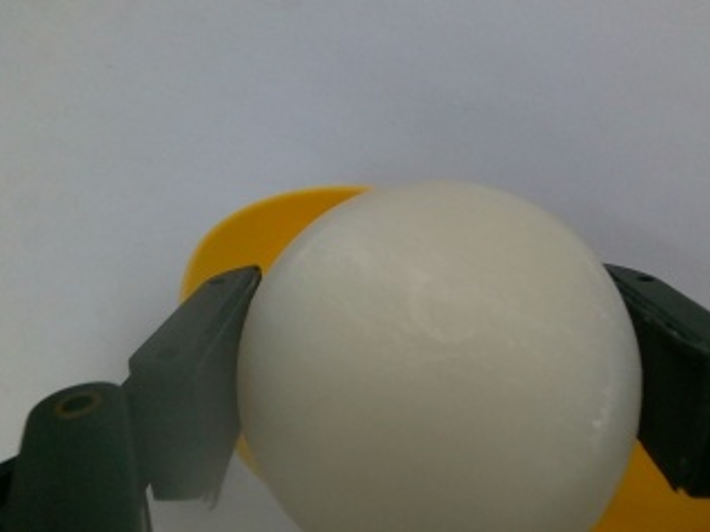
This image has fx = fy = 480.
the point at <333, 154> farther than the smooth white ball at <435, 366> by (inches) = 5
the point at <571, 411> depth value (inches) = 3
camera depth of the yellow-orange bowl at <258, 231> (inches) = 5
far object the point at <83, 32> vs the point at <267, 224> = point at <83, 32>
